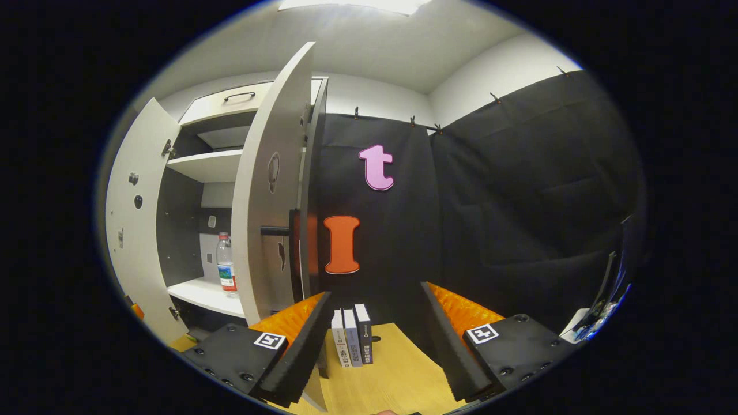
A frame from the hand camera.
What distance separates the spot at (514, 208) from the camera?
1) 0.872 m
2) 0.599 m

2

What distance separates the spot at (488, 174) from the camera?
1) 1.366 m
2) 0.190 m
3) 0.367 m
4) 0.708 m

4

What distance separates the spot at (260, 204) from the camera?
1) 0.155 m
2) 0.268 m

1

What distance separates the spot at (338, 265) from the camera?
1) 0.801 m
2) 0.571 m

1

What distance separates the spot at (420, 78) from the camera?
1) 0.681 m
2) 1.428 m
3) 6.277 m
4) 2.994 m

2

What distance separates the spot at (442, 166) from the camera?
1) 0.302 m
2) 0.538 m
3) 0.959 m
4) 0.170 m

3

